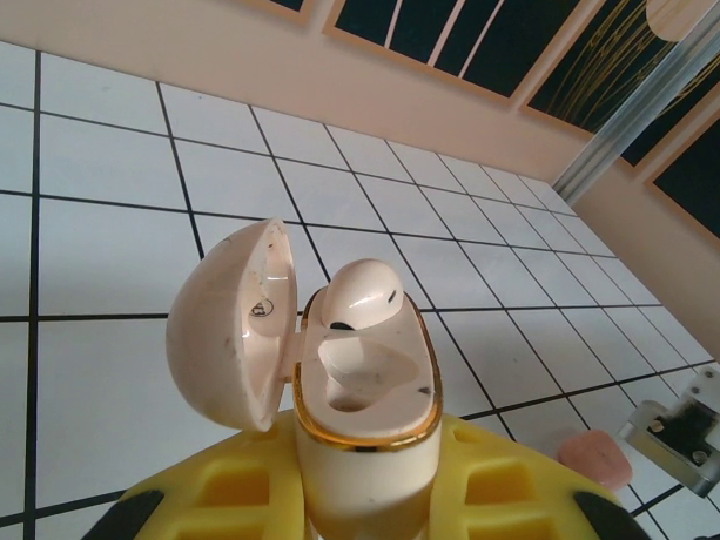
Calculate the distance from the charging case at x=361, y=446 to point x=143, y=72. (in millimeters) roughly 503 mm
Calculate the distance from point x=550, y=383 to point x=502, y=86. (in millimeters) roughly 433 mm
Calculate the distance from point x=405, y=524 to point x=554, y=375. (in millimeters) roughly 416 mm
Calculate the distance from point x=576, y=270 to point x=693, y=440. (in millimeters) roughly 465 mm
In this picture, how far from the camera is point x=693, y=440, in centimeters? roughly 20.6 cm
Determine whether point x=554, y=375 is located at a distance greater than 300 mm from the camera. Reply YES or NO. YES
